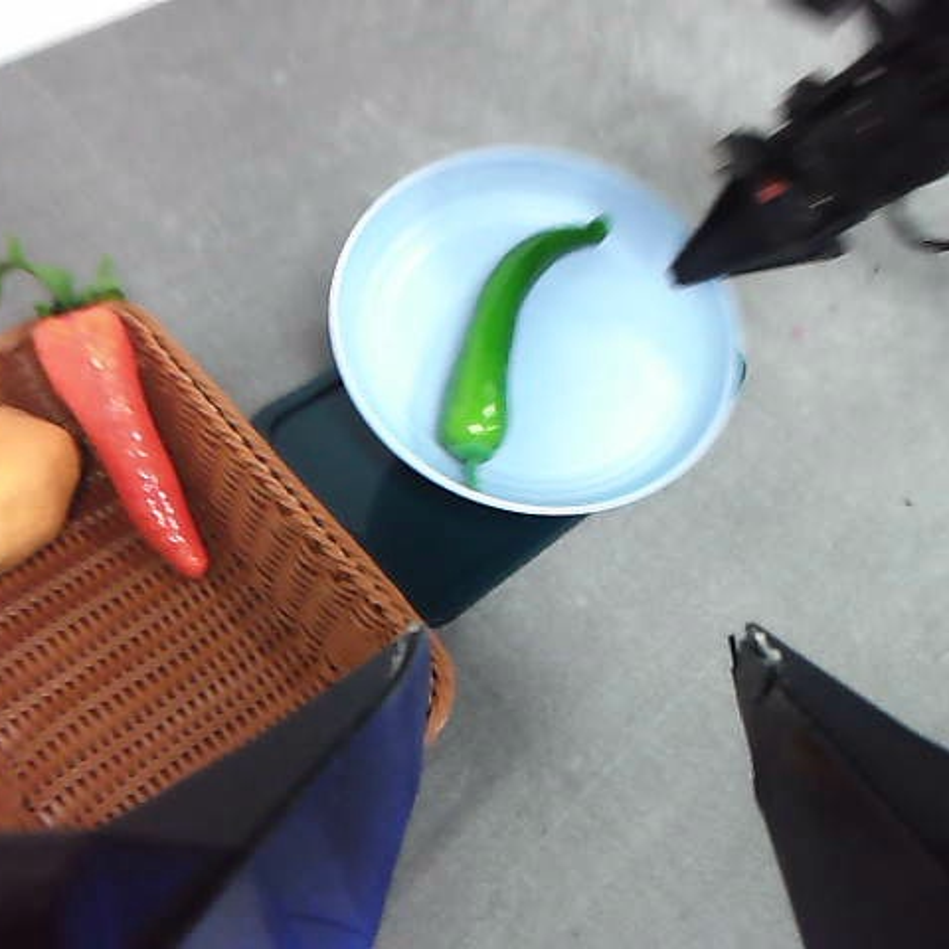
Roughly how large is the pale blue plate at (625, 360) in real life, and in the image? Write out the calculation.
Physical span ~ 21.7 cm
Opposite edges: (423, 169), (641, 496)
Apparent span = sqrt((641 - 423)**2 + (496 - 169)**2) = 393 px
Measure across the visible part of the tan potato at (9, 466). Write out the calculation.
Physical span ~ 7.3 cm
Opposite edges: (9, 408), (9, 566)
Apparent span = 566 - 408 = 158 px
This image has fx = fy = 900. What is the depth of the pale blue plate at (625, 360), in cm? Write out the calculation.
Distance from the camera = focal length * physical span / apparent span = 900 * 21.7 / 393 = 49.7 cm
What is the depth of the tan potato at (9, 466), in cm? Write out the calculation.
Distance from the camera = focal length * physical span / apparent span = 900 * 7.3 / 158 = 41.6 cm
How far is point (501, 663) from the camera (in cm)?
44.8
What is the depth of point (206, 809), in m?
0.082
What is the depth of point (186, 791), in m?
0.085
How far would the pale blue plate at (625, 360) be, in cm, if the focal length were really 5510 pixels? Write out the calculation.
Distance from the camera = focal length * physical span / apparent span = 5510 * 21.7 / 393 = 304.2 cm
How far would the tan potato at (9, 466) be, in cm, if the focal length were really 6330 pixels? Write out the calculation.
Distance from the camera = focal length * physical span / apparent span = 6330 * 7.3 / 158 = 292.5 cm
